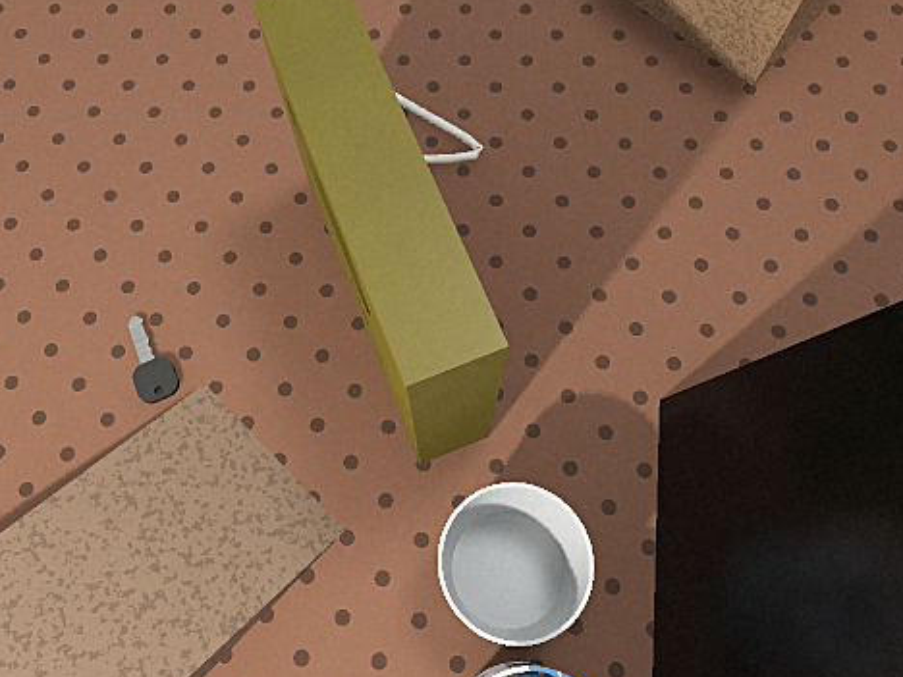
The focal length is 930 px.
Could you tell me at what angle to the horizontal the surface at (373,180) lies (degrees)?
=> 0
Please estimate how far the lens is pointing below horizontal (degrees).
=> 74
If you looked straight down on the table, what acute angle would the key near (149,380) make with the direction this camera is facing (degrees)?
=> 25
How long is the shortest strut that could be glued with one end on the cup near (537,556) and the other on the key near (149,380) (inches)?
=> 5
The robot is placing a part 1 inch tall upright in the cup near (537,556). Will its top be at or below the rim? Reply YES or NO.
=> YES
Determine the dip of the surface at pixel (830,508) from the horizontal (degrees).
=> 76
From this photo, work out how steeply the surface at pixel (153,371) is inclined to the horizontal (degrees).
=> 1
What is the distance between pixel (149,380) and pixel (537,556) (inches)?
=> 7
